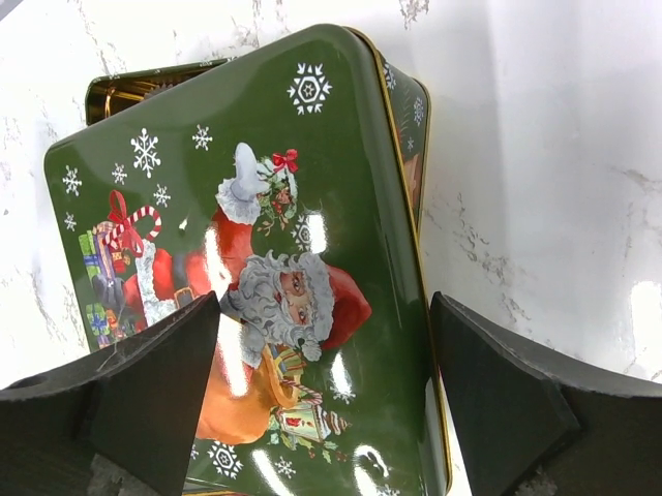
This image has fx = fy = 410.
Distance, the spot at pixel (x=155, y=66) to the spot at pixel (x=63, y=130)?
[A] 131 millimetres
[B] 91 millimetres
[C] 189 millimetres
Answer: [A]
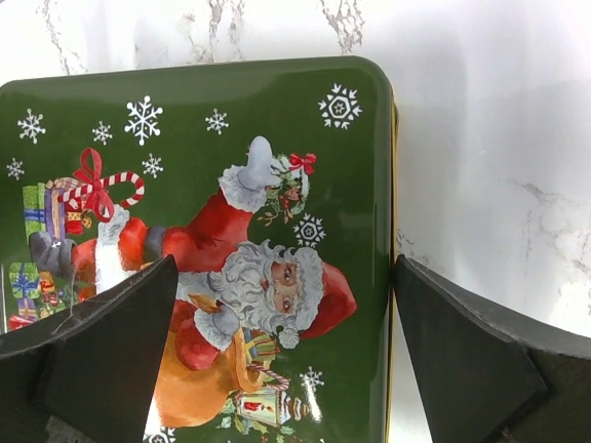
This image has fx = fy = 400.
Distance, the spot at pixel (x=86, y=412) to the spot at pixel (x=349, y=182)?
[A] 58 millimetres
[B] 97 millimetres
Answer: [B]
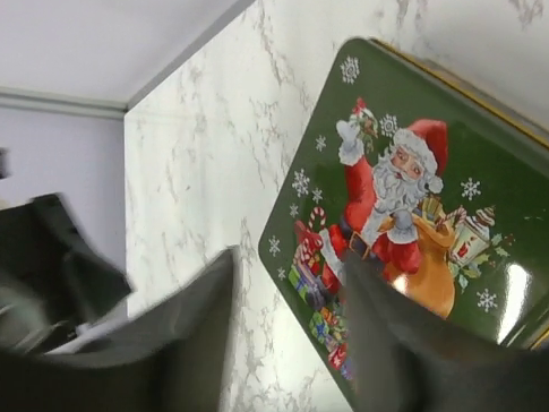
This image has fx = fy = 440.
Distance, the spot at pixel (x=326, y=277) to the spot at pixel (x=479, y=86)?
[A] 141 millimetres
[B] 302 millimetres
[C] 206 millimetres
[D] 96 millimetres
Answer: [A]
